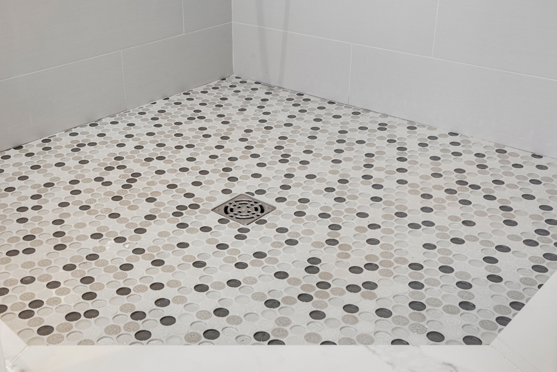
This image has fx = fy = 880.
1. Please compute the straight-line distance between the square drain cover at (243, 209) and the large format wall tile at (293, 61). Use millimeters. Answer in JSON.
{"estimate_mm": 776}
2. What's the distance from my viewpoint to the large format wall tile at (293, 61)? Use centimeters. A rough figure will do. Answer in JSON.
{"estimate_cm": 277}
